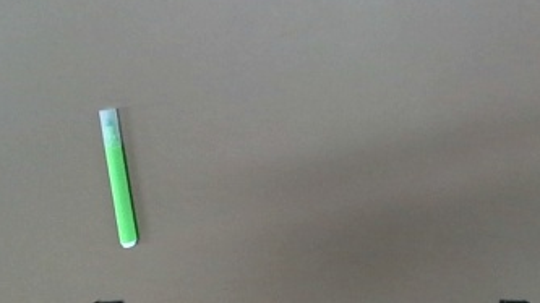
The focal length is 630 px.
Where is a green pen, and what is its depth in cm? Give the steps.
Location: (109, 117)
Opposite edges: (107, 108), (130, 246)
Apparent size = sqrt((130 - 107)**2 + (246 - 108)**2) = 140 px
True size ~ 13.2 cm
Depth = focal length * true size / apparent size = 630 * 13.2 / 140 = 59.4 cm
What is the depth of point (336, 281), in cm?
59.0
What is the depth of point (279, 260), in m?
0.59
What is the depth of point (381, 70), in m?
0.56
